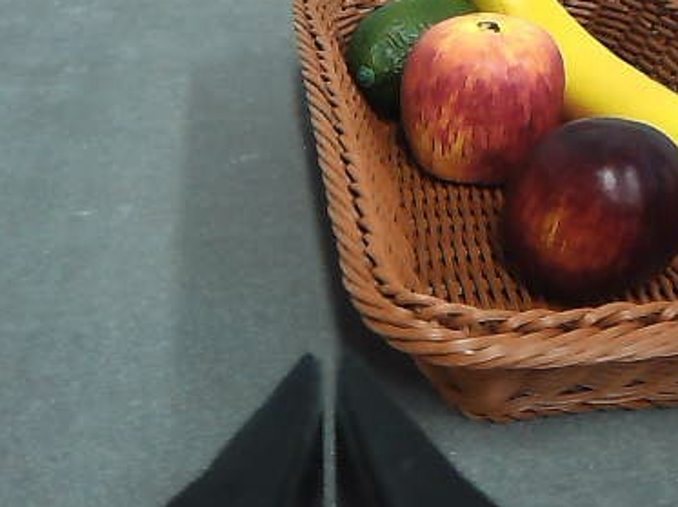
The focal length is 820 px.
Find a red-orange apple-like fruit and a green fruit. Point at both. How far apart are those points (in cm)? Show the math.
Red-orange apple-like fruit: at (484, 77), depth ≈ 32.9 cm
Green fruit: at (382, 40), depth ≈ 39.4 cm
Gap across the image ≈ 4.4 cm
Depth gap = 39.4 - 32.9 = 6.5 cm
Total distance = √(gap across the image² + depth gap²) = √(4.4² + 6.5²) = 7.8 cm
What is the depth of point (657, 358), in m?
0.22
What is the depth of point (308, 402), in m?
0.10
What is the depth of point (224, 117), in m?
0.45
